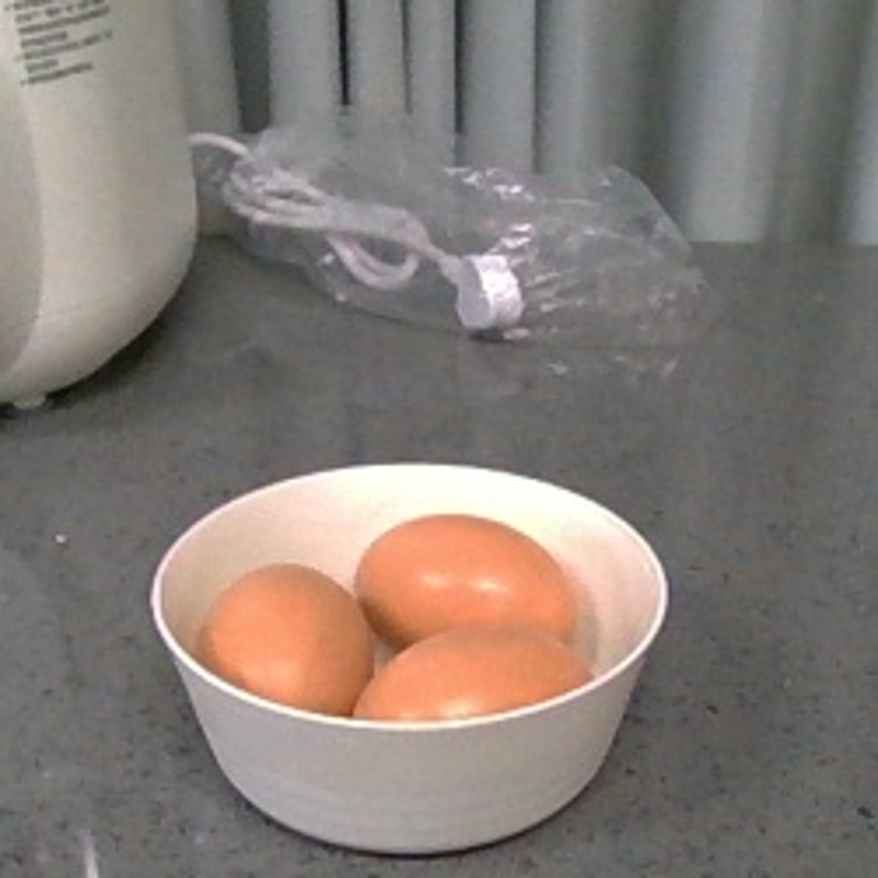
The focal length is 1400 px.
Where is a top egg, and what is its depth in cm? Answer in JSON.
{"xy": [439, 575], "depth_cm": 34.3}
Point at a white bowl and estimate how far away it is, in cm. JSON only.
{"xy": [355, 785], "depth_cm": 29.0}
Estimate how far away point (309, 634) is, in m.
0.316
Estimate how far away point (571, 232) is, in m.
0.591
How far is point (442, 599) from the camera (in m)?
0.341
